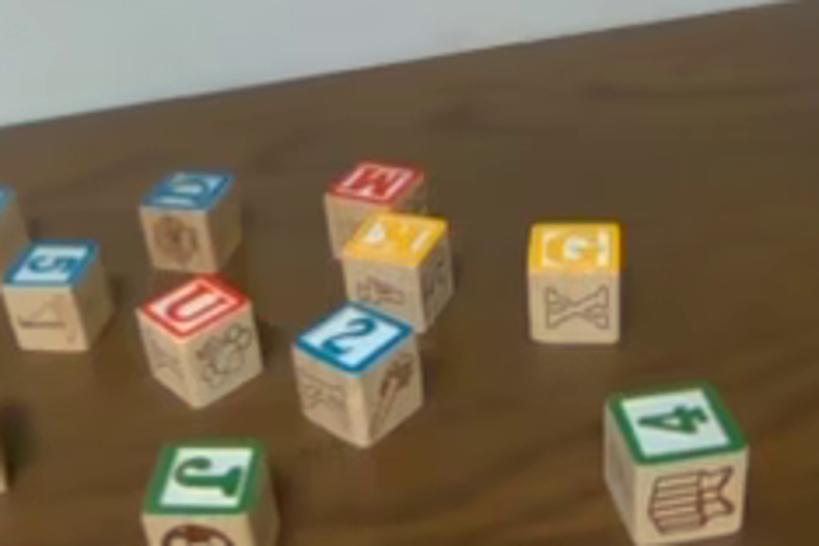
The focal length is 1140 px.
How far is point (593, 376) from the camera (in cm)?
37.8
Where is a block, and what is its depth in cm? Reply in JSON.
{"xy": [673, 449], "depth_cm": 30.0}
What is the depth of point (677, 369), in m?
0.373
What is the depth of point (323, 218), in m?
0.490
